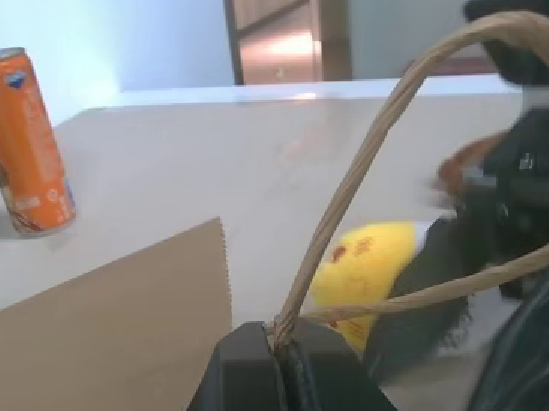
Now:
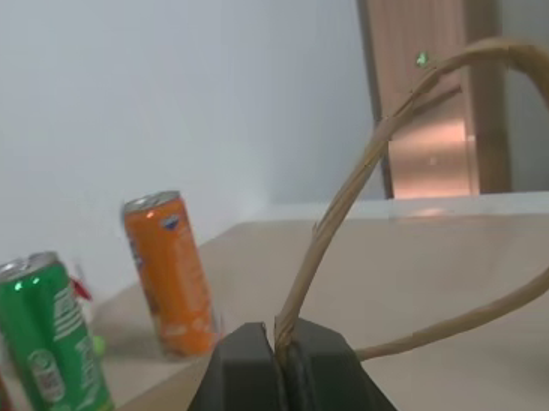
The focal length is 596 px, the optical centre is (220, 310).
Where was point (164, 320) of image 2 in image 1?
[14, 191]
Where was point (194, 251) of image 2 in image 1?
[45, 114]
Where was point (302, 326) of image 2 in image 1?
on the gripper
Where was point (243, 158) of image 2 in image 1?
[92, 38]
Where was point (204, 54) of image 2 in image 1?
out of view
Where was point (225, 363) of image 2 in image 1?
on the gripper
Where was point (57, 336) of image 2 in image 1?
out of view
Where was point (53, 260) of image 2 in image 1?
out of view
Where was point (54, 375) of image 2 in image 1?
out of view
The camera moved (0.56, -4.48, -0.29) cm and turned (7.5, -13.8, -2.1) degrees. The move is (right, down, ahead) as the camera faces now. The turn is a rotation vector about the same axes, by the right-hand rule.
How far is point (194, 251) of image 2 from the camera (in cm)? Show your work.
In image 1: (45, 114)
Lens distortion: small
Without the rotation = (45, 114) rotated by (-7.5, 13.8, 2.1) degrees = (202, 200)
Disparity in y = 200 - 251 = -51 px
Pixels from centre = 200 - 310 = -110 px
Depth = (focal length * move down - pixels from centre * move ahead) / disparity = (596 * (-4.48) - (-110) * (-0.29)) / (-51) = (-2670.08 - 31.9) / (-51) = -2701.98 / (-51) = 53.0 cm
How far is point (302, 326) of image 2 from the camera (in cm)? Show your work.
In image 1: it moves with the camera, so can't triangulate
Depth ≈ 8.9 cm
